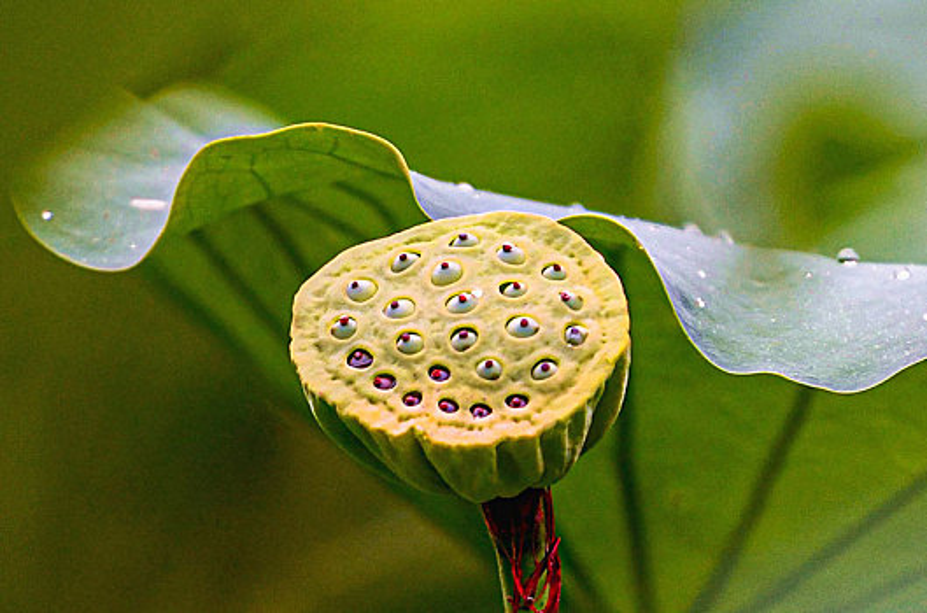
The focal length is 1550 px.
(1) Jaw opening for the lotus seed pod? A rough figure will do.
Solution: 4in
